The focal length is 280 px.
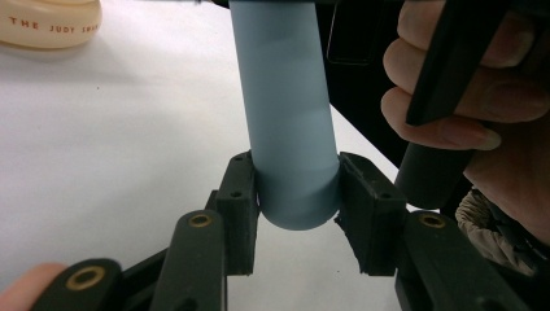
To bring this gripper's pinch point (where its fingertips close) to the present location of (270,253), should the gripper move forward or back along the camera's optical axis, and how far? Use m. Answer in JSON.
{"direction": "forward", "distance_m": 0.070}

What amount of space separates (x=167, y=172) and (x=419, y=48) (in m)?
0.151

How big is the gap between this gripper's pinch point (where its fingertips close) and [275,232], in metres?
0.098

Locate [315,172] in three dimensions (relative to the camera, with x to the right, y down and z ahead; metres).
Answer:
(0.013, 0.006, 0.090)

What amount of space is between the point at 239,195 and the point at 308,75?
42 millimetres

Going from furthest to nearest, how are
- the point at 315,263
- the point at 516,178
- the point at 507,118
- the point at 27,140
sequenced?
the point at 315,263, the point at 27,140, the point at 516,178, the point at 507,118

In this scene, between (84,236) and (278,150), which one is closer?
(278,150)

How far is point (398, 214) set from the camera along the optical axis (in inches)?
2.85

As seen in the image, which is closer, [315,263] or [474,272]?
[474,272]

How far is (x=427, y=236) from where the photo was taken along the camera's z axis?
0.205 feet

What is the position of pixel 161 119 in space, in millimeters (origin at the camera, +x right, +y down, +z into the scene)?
(-83, -26, 207)

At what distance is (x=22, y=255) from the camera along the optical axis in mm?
109

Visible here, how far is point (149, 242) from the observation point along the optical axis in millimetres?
141

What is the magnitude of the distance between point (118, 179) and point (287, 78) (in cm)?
11.9

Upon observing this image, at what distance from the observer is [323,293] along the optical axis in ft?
0.619

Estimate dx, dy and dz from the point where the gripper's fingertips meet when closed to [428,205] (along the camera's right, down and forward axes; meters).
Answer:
(0.060, 0.015, 0.014)

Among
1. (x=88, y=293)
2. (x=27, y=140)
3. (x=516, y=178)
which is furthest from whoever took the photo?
(x=27, y=140)

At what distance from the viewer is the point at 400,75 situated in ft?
0.363

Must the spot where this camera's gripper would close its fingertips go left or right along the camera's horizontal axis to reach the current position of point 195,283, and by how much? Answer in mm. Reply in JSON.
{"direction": "left", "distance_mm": 24}

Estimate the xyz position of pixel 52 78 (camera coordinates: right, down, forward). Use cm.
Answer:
(-13.8, -4.8, 17.3)

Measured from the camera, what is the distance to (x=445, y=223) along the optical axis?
6.7 cm

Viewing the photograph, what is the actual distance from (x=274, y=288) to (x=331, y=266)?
0.202 ft

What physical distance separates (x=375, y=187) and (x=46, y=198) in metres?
0.141

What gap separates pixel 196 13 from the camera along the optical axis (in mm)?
389

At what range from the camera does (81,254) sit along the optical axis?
120mm

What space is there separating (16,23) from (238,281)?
19.2cm

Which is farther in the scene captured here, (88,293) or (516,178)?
(516,178)
